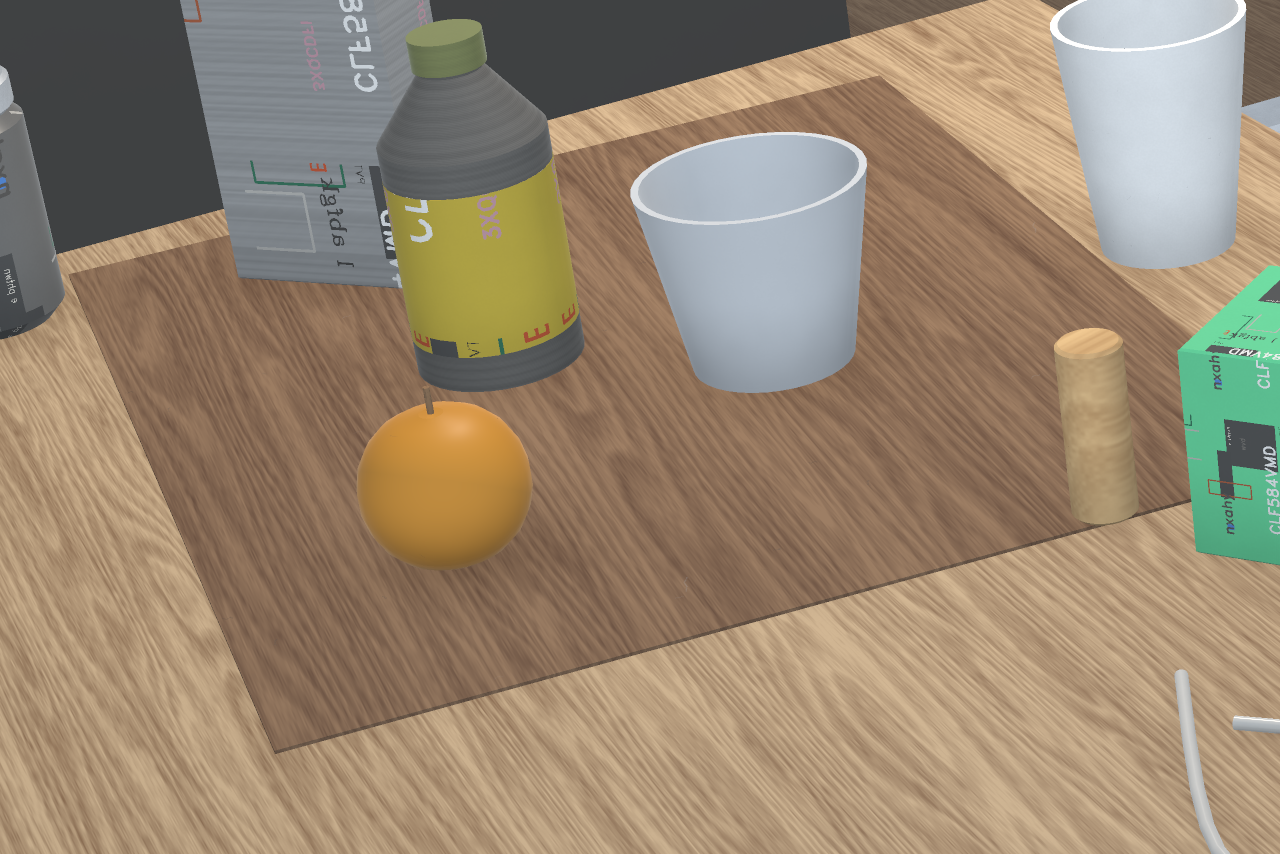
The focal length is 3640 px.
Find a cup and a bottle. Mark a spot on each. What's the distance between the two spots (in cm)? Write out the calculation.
Cup: pixel (1156, 122), depth: about 141.6 cm
Bottle: pixel (477, 220), depth: about 140.5 cm
Difference in the image plane: about 26.6 cm
Depth difference = 141.6 - 140.5 = 1.1 cm
Straight-line distance = sqrt(difference in the image plane^2 + depth difference^2) = sqrt(26.6^2 + 1.1^2) = 26.6 cm
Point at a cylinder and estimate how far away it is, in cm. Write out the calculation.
Location: (1096, 426)
Edge pixels: (1086, 328), (1106, 524)
Apparent size = sqrt((1106 - 1086)^2 + (524 - 328)^2) = 197 px
Real size: about 6.9 cm
Distance from the camera = focal length * real size / apparent size = 3640 * 6.9 / 197 = 127.5 cm
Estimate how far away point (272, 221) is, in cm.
156.0
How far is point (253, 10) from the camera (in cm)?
151.4
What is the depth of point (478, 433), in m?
1.277
